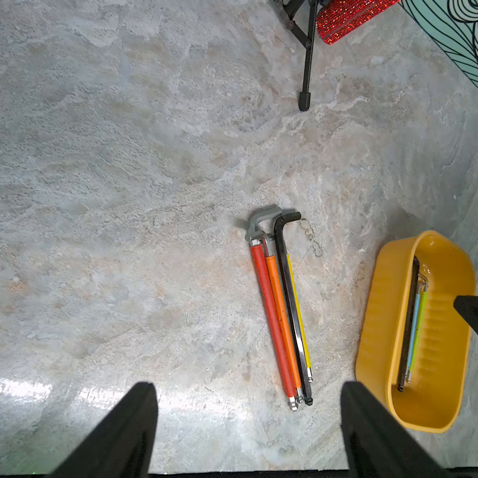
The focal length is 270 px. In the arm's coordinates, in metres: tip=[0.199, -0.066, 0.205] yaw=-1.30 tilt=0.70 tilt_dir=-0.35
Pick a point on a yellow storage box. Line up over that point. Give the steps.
Yellow storage box: at (424, 407)
Where the gripper would land: (162, 310)
Offset right in the picture ≈ 0.366 m
Offset up in the picture ≈ -0.151 m
Picture right, in the arm's axes = (cos(yaw), sin(yaw)) = (cos(-1.30), sin(-1.30)) = (0.267, -0.964)
Picture up, in the arm's axes = (-sin(yaw), cos(yaw)) = (0.964, 0.267)
Move = offset right · picture right + offset up · picture up = 0.366 · (0.267, -0.964) + (-0.151) · (0.964, 0.267) = (-0.048, -0.393) m
Goal = tip + move = (0.199, -0.066) + (-0.048, -0.393) = (0.151, -0.459) m
Length of the move = √((-0.048)² + (-0.393)²) = 0.396 m
Lined up to begin with (within 0.02 m)? 0.396 ≥ 0.02, so no
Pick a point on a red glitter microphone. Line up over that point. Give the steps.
Red glitter microphone: at (331, 28)
Where the gripper would land: (162, 310)
Offset right in the picture ≈ 0.178 m
Offset up in the picture ≈ 0.309 m
Picture right, in the arm's axes = (cos(yaw), sin(yaw)) = (cos(-1.30), sin(-1.30)) = (0.267, -0.964)
Picture up, in the arm's axes = (-sin(yaw), cos(yaw)) = (0.964, 0.267)
Move = offset right · picture right + offset up · picture up = 0.178 · (0.267, -0.964) + 0.309 · (0.964, 0.267) = (0.345, -0.089) m
Goal = tip + move = (0.199, -0.066) + (0.345, -0.089) = (0.544, -0.155) m
Length of the move = √(0.345² + (-0.089)²) = 0.356 m
Lined up to begin with (within 0.02 m)? 0.356 ≥ 0.02, so no
